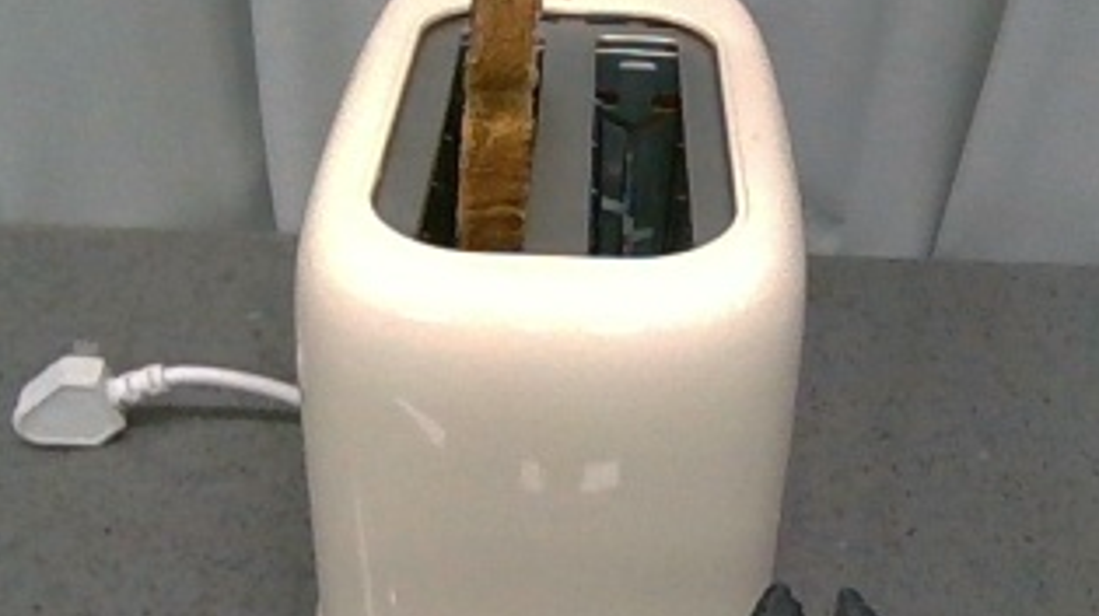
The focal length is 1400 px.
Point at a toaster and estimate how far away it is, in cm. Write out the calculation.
Pixel: (558, 435)
Edge pixels: (299, 360), (796, 360)
Size in pixels = 796 - 299 = 497 px
Physical size: about 12.0 cm
Distance = focal length * physical size / size in pixels = 1400 * 12.0 / 497 = 33.8 cm
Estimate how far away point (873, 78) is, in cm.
61.1
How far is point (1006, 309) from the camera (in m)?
0.63
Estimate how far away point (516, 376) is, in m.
0.32
